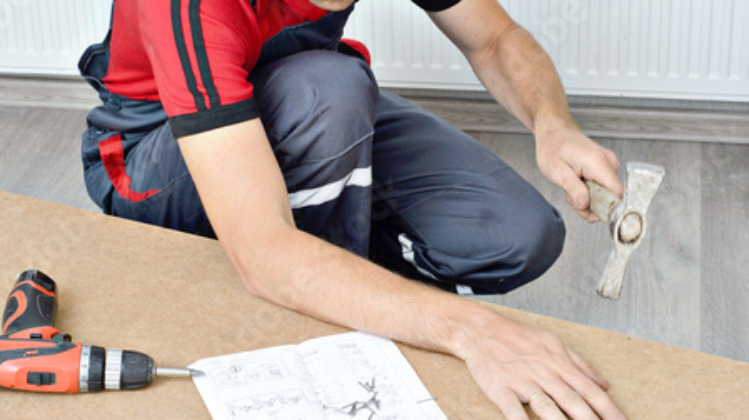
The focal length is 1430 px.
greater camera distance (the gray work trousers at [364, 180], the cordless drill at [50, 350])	gray work trousers
